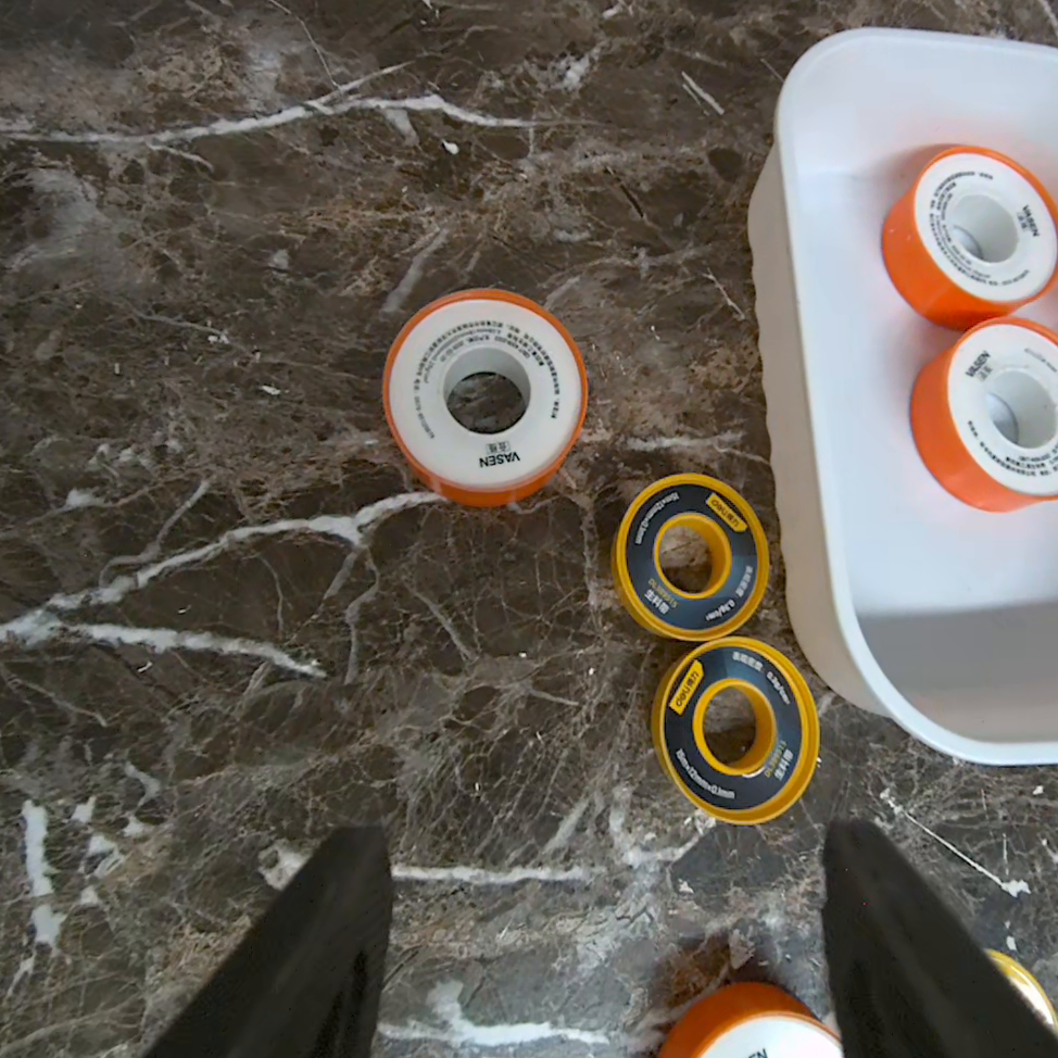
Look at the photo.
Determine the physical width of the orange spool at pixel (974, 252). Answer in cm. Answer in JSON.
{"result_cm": 6.8}
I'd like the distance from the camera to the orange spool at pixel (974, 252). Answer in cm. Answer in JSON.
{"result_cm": 31.6}
